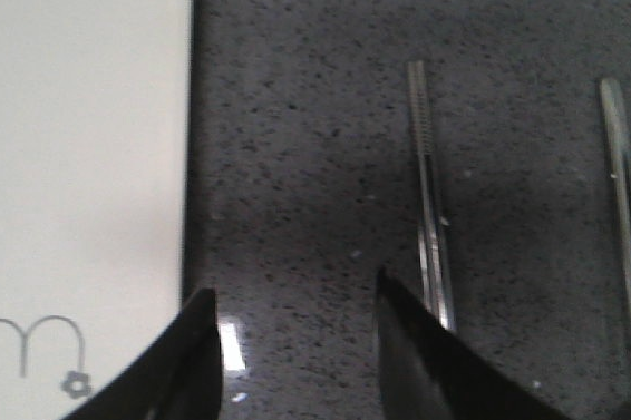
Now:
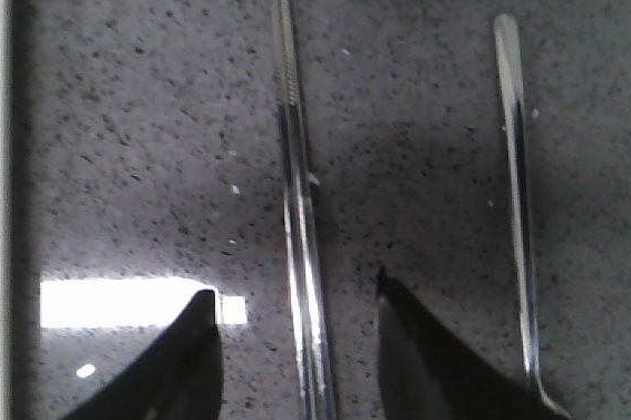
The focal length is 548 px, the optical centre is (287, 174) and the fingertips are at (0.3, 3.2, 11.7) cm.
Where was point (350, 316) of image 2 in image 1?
[478, 347]
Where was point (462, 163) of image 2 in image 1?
[574, 207]
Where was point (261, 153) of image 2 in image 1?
[397, 197]
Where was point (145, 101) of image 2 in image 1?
[296, 151]
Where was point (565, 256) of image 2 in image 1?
out of view
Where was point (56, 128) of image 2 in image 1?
[218, 175]
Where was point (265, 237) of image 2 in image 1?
[401, 274]
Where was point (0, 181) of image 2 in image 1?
[174, 221]
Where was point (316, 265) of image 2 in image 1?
[449, 300]
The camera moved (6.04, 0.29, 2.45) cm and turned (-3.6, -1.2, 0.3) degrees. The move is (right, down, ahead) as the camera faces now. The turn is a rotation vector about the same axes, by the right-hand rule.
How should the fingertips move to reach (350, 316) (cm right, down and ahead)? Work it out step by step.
Same point in image 1: (478, 347)
Lens distortion: small
Without the rotation = (478, 347) rotated by (3.6, 1.2, -0.3) degrees = (488, 310)
Shift in x = 488 - 350 = 138 px
Pixels from centre = 488 - 287 = 201 px
Depth = (focal length * move right - pixels from centre * move ahead) / shift = (548 * 6.04 - 201 * 2.45) / 138 = (3309.92 - 492.45) / 138 = 2817.47 / 138 = 20.4 cm
Right of the camera = (x - centre x) * depth / focal length = (350 - 287) * 20.4 / 548 = 2.3 cm
Down from the camera = (y - centre y) * depth / focal length = (316 - 174) * 20.4 / 548 = 5.3 cm
Offset = (right, down, depth) - fingertips = (2.3, 5.3, 20.4) - (0.3, 3.2, 11.7) = (2.0, 2.1, 8.7) cm
Would the fingertips close on that exact spot? no
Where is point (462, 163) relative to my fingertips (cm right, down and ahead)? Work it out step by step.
Same point in image 1: (574, 207)
Lens distortion: small
Without the rotation = (574, 207) rotated by (3.6, 1.2, -0.3) degrees = (588, 171)
Shift in x = 588 - 462 = 126 px
Pixels from centre = 588 - 287 = 301 px
Depth = (focal length * move right - pixels from centre * move ahead) / shift = (548 * 6.04 - 301 * 2.45) / 126 = (3309.92 - 737.45) / 126 = 2572.47 / 126 = 20.4 cm
Right of the camera = (x - centre x) * depth / focal length = (462 - 287) * 20.4 / 548 = 6.5 cm
Down from the camera = (y - centre y) * depth / focal length = (163 - 174) * 20.4 / 548 = -0.4 cm
Offset = (right, down, depth) - fingertips = (6.5, -0.4, 20.4) - (0.3, 3.2, 11.7) = (6.2, -3.6, 8.7) cm
Would the fingertips close on that exact spot? no
